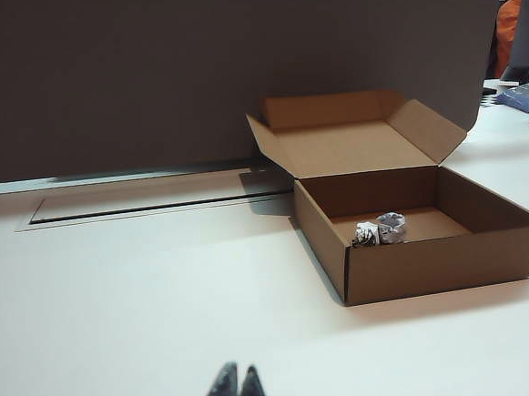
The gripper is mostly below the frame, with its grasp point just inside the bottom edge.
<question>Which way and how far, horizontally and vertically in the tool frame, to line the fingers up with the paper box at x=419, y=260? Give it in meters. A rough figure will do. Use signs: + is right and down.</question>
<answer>(+0.13, +0.14)</answer>
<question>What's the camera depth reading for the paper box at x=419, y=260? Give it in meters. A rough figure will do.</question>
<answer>0.38</answer>
